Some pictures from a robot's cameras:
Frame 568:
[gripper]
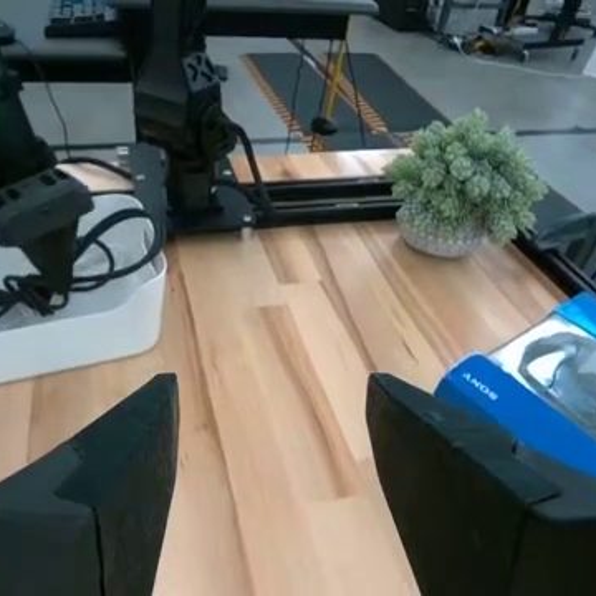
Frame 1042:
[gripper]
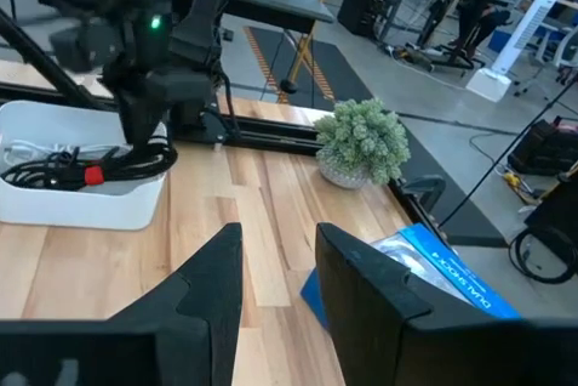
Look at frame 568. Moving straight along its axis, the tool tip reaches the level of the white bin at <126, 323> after 29.8 cm.
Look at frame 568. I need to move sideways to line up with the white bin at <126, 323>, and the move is 9.5 cm left.
